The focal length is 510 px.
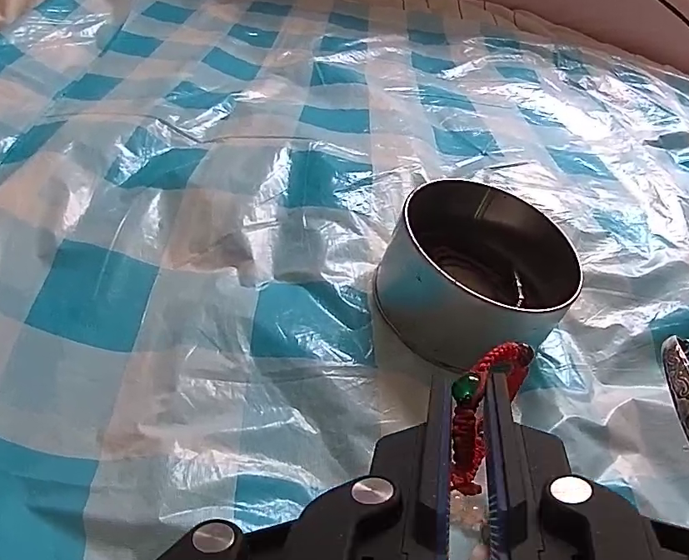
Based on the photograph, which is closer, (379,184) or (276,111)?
(379,184)

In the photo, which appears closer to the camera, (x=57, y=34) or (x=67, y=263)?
(x=67, y=263)

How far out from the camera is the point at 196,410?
0.632 ft

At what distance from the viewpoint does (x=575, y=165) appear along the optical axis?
41.4cm

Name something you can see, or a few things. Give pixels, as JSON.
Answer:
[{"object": "round metal tin", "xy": [481, 277]}, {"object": "red cord bracelet", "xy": [476, 418]}]

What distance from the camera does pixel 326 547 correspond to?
68 mm

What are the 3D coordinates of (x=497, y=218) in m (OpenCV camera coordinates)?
(0.087, -0.035, 0.284)

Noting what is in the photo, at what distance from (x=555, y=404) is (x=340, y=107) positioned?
30.3 cm

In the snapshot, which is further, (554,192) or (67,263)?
(554,192)

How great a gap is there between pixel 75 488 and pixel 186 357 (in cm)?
7.5

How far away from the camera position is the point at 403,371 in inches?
9.06

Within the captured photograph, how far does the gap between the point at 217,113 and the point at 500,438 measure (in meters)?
0.342

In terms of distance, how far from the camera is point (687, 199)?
0.354m

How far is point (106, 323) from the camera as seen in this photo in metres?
0.219

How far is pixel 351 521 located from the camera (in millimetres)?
73

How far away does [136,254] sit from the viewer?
25.1cm

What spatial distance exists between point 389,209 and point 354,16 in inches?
18.93

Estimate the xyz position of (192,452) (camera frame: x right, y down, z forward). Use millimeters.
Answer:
(-58, 62, 177)
